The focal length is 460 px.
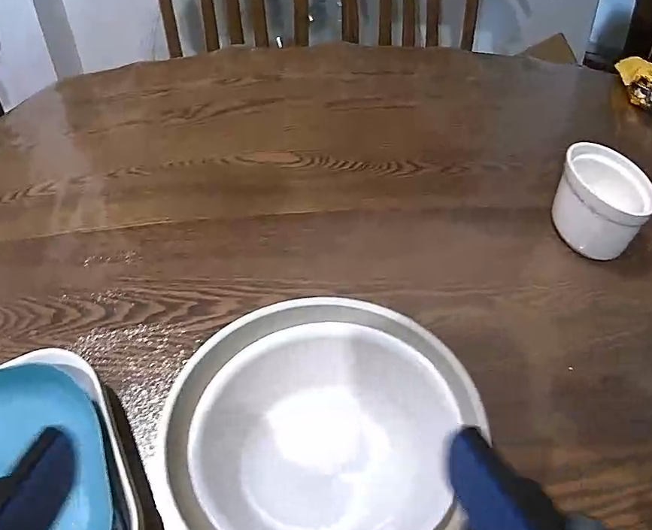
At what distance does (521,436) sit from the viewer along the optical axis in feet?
0.77

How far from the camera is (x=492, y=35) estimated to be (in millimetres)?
1331

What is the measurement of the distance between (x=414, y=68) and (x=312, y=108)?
0.17m

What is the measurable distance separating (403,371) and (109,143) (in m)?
0.37

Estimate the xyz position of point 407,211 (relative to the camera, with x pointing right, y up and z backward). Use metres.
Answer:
(0.064, 0.042, -0.353)

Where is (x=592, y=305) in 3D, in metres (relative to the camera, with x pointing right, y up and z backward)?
(0.199, -0.026, -0.300)

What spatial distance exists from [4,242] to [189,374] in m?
0.26

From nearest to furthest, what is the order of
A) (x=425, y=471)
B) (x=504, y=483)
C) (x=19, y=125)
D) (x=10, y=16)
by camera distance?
1. (x=504, y=483)
2. (x=425, y=471)
3. (x=19, y=125)
4. (x=10, y=16)

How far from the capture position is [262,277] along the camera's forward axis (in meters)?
0.31

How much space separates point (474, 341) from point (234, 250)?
0.17m

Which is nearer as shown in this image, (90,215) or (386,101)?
(90,215)

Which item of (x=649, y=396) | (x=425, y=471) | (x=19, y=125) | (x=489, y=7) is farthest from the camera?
(x=489, y=7)

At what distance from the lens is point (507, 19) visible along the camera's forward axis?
128.4cm

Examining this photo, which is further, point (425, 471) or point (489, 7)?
point (489, 7)

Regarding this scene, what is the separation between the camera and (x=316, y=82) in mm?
493

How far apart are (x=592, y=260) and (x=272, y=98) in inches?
13.65

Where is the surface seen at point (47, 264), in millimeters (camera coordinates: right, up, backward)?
(-213, 4, -309)

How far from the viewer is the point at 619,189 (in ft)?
1.06

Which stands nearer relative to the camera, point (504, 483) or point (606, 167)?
point (504, 483)

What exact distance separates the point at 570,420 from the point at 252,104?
0.41 meters

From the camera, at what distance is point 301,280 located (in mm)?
305

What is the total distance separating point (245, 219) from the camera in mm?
342

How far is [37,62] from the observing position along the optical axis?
1.06m
